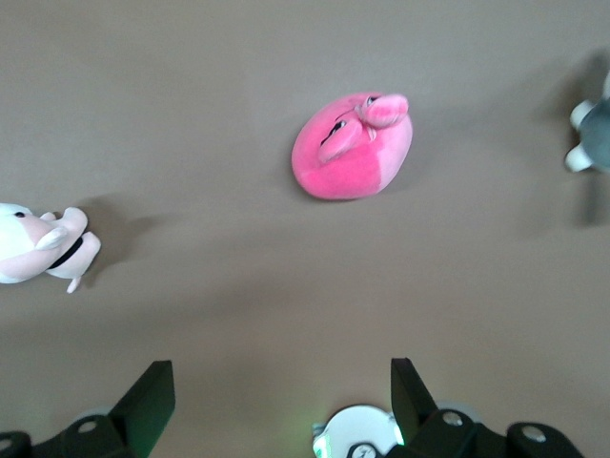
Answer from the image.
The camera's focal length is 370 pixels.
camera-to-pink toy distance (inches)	20
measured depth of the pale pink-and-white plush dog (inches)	20
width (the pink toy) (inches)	7
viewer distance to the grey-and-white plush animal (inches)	23
